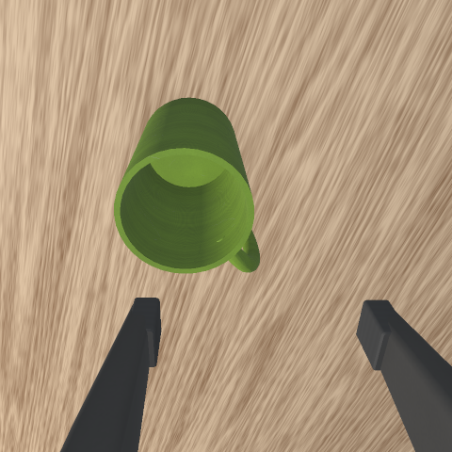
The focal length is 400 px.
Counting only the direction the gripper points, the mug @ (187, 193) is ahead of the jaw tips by 16.8 cm.
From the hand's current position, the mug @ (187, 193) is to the left.
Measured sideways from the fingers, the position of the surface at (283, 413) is 7.1 cm right.
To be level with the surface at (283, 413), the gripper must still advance 19.3 cm.
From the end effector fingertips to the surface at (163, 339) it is 26.8 cm.
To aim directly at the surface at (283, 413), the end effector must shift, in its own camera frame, down.
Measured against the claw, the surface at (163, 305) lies left.
